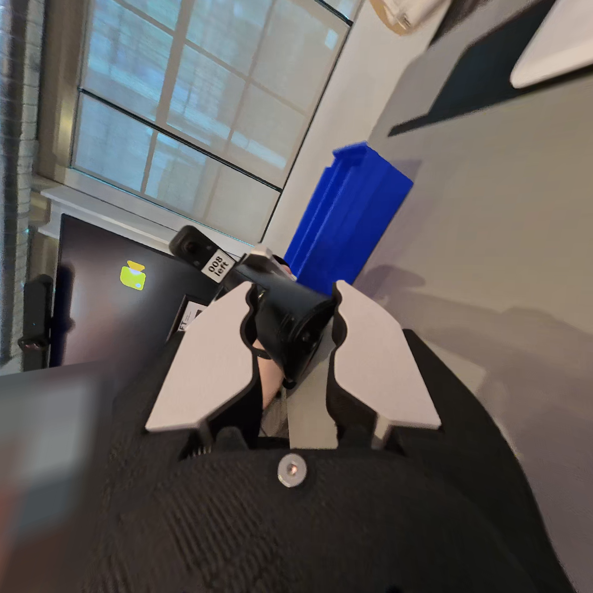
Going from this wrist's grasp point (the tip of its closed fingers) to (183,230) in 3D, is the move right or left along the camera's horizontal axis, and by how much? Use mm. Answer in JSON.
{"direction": "left", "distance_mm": 140}

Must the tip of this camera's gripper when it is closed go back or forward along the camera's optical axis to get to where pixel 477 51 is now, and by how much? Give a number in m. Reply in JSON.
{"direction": "forward", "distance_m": 0.209}

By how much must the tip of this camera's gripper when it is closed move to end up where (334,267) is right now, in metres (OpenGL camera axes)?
(0.067, 0.044, -0.282)

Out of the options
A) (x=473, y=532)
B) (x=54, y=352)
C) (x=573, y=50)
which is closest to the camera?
(x=473, y=532)

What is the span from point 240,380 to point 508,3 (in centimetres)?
57.4

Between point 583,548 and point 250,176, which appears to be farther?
point 250,176

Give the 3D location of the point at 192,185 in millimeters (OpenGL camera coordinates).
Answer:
(-1124, 1208, -2699)

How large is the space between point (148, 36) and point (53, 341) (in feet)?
8.646

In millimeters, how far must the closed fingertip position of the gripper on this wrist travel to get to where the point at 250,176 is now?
2915

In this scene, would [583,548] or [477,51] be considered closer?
[583,548]

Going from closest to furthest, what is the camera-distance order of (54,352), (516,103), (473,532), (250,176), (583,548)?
(473,532) → (583,548) → (516,103) → (54,352) → (250,176)

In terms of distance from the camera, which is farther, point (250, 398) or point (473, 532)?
point (250, 398)

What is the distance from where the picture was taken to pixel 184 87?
2.342 m

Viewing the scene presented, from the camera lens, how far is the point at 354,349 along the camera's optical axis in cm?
8.4

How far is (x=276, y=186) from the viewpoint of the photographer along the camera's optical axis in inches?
108.87

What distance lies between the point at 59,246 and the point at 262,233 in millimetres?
1887

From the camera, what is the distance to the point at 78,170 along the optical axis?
2478mm

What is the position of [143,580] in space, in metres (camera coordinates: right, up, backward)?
(-0.023, -0.043, -0.038)

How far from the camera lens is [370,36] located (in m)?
2.252

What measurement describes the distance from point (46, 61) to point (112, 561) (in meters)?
3.530

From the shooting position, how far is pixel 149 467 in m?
0.054

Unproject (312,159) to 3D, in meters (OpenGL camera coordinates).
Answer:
(0.171, 1.451, -2.630)

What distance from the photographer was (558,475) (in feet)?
0.461

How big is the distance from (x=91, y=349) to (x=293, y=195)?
2280mm

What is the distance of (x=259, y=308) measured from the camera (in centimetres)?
14.2

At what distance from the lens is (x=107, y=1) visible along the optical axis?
2047 millimetres

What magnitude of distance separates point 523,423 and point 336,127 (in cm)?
298.1
